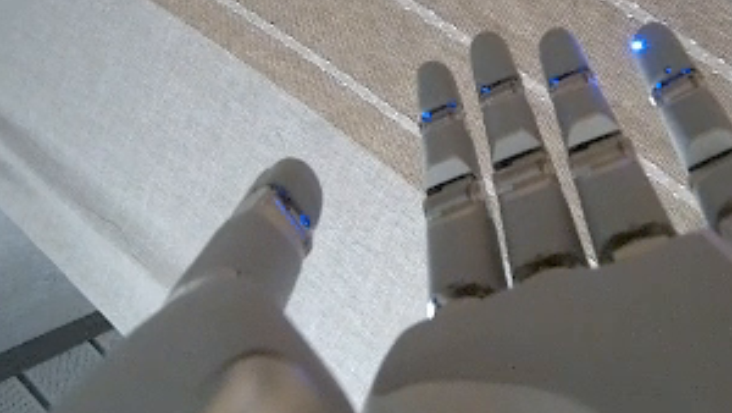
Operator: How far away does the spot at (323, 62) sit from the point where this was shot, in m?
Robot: 0.643m.
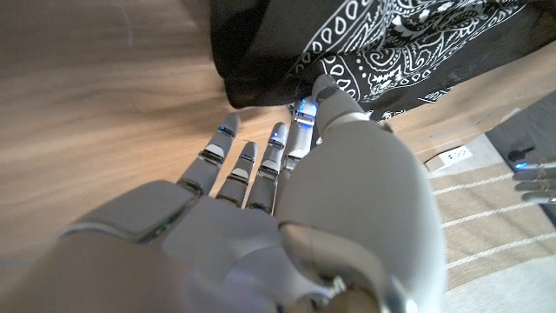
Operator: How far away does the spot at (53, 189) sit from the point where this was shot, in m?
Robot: 0.214m.
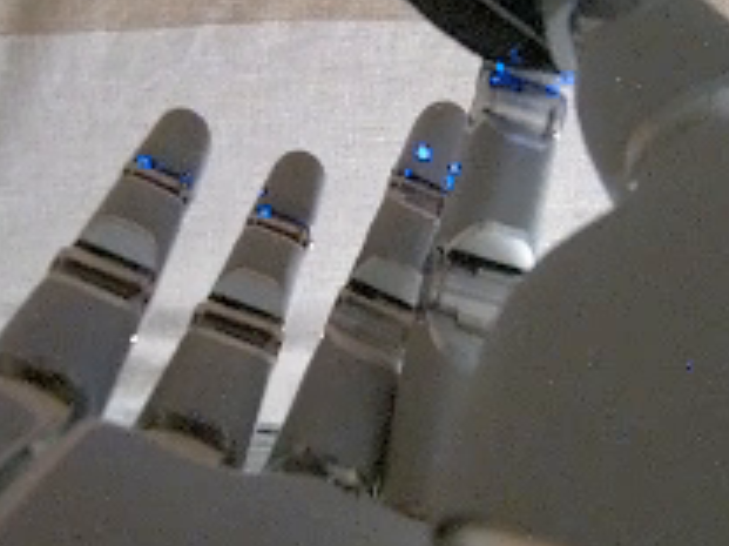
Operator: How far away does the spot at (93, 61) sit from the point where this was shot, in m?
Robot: 0.722m.
